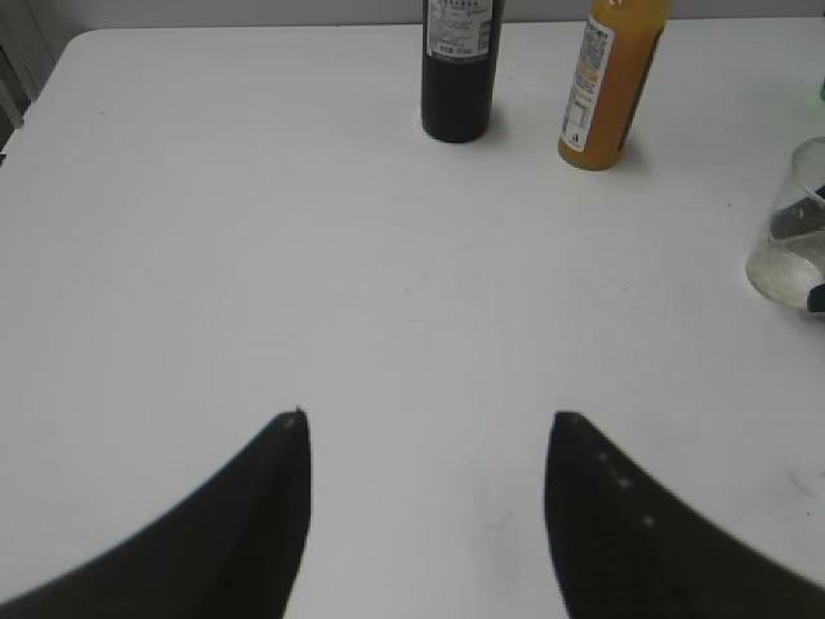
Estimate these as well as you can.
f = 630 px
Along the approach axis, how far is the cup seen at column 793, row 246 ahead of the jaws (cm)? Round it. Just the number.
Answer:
27
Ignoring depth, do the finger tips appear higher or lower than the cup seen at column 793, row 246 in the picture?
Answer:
lower
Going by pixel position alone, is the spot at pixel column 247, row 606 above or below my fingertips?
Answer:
below
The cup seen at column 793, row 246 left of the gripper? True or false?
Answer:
false
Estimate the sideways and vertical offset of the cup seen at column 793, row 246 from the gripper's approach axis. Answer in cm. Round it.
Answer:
22 right, 4 down
